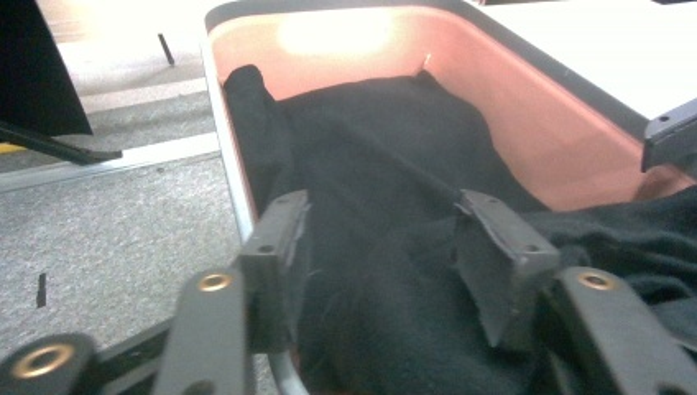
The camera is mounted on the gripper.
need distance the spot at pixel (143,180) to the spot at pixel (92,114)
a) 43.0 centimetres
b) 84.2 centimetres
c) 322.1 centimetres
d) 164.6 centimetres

a

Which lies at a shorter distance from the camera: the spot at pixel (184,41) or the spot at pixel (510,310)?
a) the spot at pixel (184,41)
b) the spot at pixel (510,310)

b

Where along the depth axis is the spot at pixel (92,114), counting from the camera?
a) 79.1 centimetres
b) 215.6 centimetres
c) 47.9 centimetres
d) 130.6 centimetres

d

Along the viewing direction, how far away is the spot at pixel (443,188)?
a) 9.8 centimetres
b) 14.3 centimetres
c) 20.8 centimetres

c

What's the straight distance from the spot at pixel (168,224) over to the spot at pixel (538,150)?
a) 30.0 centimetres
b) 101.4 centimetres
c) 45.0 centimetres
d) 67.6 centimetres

b

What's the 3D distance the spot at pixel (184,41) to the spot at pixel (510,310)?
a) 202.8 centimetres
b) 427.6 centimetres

a

